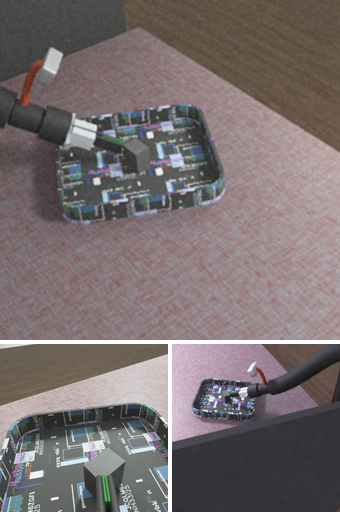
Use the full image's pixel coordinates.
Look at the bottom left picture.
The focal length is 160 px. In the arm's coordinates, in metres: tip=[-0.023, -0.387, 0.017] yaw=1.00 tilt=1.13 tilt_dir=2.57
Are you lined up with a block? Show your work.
Block: at (103, 467)
Where the gripper would land if it went straight down: (102, 504)
Offset right in the image ≈ 0.000 m
Offset up in the image ≈ 0.018 m
Image right, in the arm's axes = (cos(yaw), sin(yaw)) = (cos(1.00), sin(1.00)) = (0.540, 0.841)
Image up, in the arm's axes = (-sin(yaw), cos(yaw)) = (-0.841, 0.540)
Move = offset right × image right + offset up × image up = 0.000 × (0.540, 0.841) + 0.018 × (-0.841, 0.540) = (-0.015, 0.010) m
Goal = tip + move = (-0.023, -0.387) + (-0.015, 0.010) = (-0.038, -0.377) m
Length of the move = √((-0.015)² + 0.010²) = 0.018 m
Lined up (within 0.02 m)? 0.018 < 0.02, so yes
